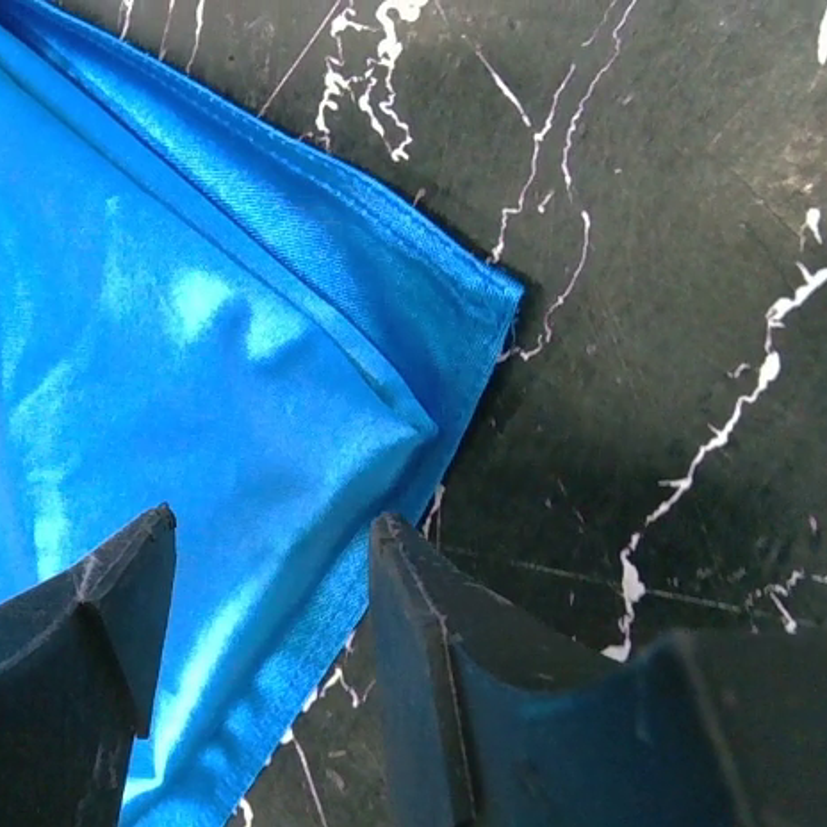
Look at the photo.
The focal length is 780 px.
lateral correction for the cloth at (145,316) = 3.2 cm left
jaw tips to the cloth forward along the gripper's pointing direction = 6.7 cm
